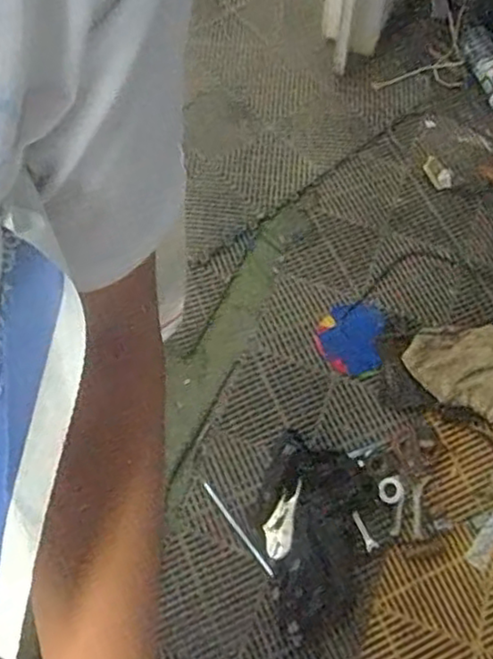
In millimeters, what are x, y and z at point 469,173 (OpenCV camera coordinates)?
(535, -375, 1577)

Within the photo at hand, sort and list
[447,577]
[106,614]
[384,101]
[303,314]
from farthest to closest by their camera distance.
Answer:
[384,101] > [303,314] > [447,577] > [106,614]

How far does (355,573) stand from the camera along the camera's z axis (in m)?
1.281

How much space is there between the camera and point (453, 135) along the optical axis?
162.9cm

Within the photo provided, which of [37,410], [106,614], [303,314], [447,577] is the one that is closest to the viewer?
[37,410]

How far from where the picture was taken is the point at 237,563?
1.303m

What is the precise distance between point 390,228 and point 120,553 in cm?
134.7

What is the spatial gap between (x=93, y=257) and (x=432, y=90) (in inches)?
62.90

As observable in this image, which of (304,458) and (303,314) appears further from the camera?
(303,314)

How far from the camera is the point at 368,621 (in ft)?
4.139

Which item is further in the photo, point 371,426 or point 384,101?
point 384,101

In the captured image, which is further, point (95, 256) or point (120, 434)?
point (120, 434)

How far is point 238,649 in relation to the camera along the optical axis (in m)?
1.240

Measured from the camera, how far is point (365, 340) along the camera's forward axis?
57.78 inches

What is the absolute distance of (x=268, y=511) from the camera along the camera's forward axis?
1.328 metres

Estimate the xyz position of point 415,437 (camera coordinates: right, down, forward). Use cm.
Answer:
(34.4, 21.7, 137.2)

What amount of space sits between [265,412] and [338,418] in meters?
0.150

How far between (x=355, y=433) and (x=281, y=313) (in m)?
0.319

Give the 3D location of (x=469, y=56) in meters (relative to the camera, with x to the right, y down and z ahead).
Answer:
(0.582, -0.711, 1.695)

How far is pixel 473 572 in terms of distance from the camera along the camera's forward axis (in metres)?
1.294

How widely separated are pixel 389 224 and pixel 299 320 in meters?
0.331

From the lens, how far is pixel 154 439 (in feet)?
1.220

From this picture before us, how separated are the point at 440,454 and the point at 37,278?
121.5 cm
